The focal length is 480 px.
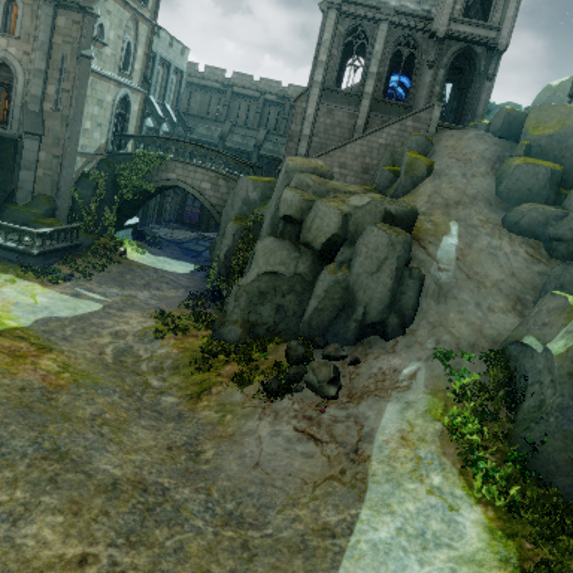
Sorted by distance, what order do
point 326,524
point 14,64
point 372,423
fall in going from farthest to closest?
point 14,64
point 372,423
point 326,524

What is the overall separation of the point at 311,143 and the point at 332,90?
12.2 feet

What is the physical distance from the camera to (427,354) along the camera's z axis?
50.7ft

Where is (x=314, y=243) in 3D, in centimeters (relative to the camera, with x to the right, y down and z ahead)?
(112, -174, 1868)

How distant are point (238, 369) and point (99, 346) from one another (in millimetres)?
5363

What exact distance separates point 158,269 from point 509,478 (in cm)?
2242

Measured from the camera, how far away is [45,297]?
2109cm

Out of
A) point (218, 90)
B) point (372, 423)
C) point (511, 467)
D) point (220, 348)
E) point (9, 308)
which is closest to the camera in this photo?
point (511, 467)

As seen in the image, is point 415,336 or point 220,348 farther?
point 220,348

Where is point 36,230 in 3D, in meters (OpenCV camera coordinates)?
(-11.74, -2.76, 23.07)

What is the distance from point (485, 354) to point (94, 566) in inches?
467

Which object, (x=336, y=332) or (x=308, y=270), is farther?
(x=308, y=270)

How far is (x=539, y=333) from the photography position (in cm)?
1415

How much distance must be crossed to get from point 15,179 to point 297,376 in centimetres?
2036

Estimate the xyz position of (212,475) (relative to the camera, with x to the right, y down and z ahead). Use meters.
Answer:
(-1.80, 4.63, 12.54)

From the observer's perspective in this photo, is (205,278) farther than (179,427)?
Yes

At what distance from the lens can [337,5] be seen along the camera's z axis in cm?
2795

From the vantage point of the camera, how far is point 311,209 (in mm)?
18866

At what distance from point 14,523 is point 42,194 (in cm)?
2183

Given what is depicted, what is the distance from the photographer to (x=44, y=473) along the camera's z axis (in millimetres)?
10761

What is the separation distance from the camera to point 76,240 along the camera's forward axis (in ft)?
87.2

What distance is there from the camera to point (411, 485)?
11981 millimetres

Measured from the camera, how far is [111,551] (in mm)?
9374
